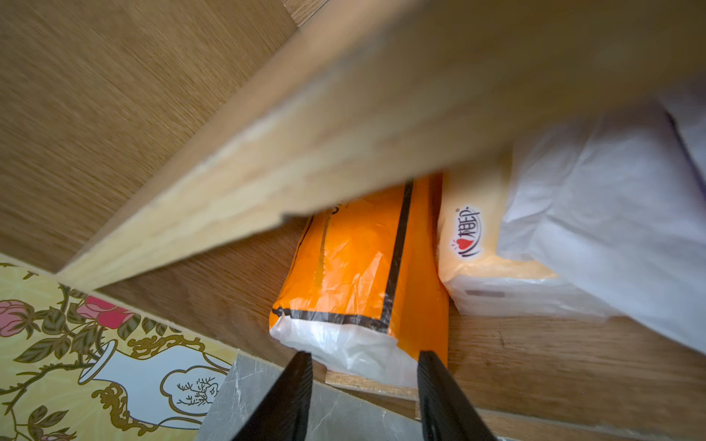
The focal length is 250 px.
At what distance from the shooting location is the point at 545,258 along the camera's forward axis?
0.290ft

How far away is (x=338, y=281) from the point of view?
0.380 ft

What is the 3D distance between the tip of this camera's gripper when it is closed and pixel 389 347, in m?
0.01

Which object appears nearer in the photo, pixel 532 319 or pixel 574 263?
pixel 574 263

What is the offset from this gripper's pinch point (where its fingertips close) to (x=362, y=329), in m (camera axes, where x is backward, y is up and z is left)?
(-0.004, 0.010, 0.000)

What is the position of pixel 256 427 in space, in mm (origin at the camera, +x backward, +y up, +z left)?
(-60, -47, 25)

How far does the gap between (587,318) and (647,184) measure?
6.5 centimetres

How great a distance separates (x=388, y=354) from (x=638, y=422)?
98mm

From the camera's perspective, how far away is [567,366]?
11.4 cm

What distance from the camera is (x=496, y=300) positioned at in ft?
0.40

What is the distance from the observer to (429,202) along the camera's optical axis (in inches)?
5.79

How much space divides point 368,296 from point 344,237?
0.113 ft

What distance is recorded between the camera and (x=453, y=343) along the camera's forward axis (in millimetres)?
146

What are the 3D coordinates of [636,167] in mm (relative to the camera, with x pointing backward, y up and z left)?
(-87, 18, -97)

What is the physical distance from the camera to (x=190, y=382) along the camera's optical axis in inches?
20.24

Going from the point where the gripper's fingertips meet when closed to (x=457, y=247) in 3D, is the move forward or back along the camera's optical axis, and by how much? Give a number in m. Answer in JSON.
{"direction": "forward", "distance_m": 0.028}

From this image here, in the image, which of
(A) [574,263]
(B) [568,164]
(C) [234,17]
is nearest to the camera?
(A) [574,263]

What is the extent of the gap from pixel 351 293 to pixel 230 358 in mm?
605

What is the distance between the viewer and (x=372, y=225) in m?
0.12

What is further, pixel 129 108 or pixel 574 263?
pixel 129 108

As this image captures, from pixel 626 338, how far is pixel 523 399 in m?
0.05

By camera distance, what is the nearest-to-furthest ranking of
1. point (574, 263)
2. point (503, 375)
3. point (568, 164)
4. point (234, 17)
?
point (574, 263) → point (568, 164) → point (503, 375) → point (234, 17)

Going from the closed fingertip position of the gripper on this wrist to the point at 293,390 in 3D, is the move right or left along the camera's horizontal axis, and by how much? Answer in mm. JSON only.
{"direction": "left", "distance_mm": 21}

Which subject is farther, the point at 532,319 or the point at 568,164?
the point at 532,319

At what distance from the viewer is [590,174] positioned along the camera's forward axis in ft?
0.31

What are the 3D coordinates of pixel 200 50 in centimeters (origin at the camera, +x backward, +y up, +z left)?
(-15.5, 10.0, 10.0)
